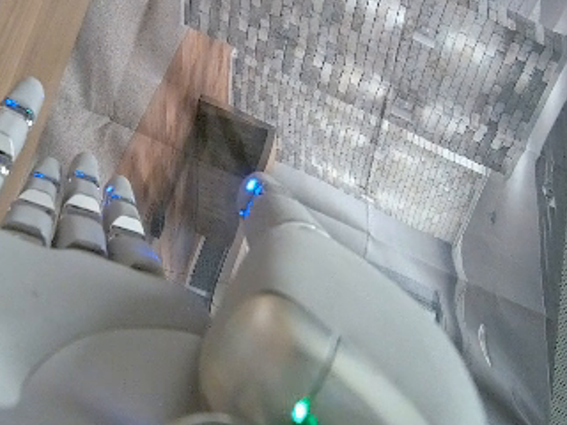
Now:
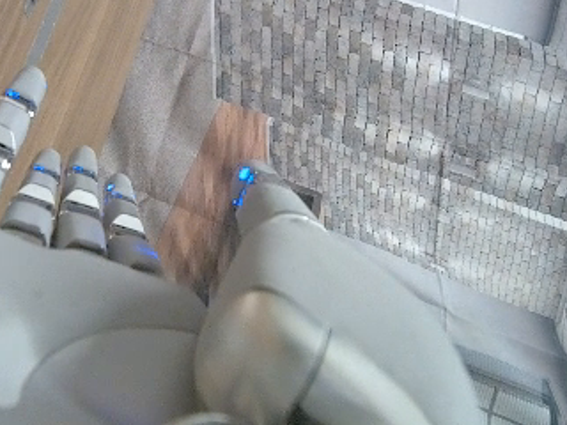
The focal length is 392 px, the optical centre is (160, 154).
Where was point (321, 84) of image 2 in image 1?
[286, 19]
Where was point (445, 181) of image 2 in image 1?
[385, 122]
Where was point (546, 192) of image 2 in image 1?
[466, 137]
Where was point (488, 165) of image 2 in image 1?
[422, 110]
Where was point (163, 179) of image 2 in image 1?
[126, 105]
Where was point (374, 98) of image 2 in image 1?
[334, 38]
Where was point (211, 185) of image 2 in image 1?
[173, 113]
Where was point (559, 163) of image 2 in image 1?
[481, 112]
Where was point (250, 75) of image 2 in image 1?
[219, 3]
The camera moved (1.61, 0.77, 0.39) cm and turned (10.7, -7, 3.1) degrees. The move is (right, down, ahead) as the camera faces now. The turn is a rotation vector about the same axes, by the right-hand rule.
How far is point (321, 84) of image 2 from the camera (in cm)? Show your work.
Match in image 1: (286, 19)
Lens distortion: small, but non-square pixels can throw off triangulation
Depth by eye ≈ 61.5 cm
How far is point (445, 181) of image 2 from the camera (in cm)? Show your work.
Match in image 1: (385, 122)
Lens distortion: small
Corrected for the turn = (385, 122) rotated by (-10.7, 7, -3.1) degrees = (453, 181)
Parallax in x = 453 - 445 = 8 px, too small to triangulate
Depth by eye ≈ 56.8 cm
